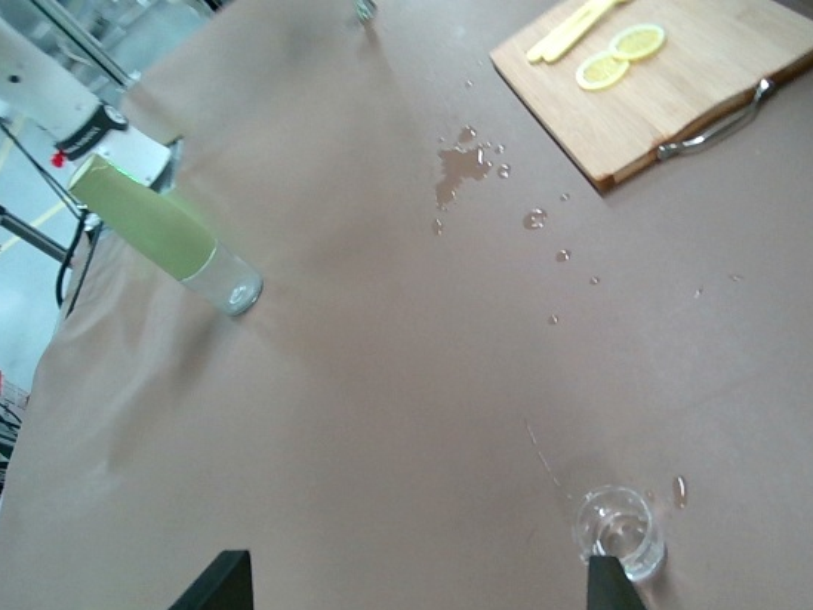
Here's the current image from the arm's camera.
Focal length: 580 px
1. Does the green bottle have a width larger than 10 cm?
no
2. Relative to the green bottle at <163, 234>, how far left/right, up/down and forward/back is the wooden cutting board at <726, 74>, using the camera's directions? (in cm) Positive means right and up and forward.
+58.9, +12.8, -10.8
